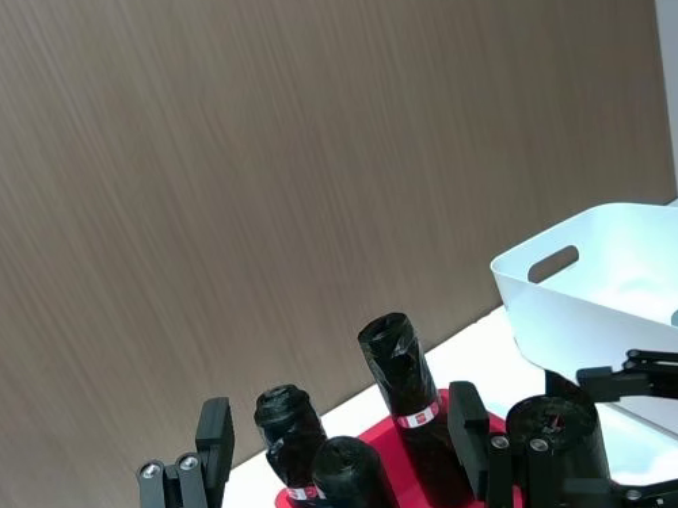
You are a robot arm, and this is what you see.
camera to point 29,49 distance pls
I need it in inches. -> 16.8
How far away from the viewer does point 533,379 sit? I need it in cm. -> 56.3
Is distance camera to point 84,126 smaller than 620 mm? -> Yes
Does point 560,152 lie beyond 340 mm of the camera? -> Yes
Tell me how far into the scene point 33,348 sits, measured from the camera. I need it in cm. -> 46.2
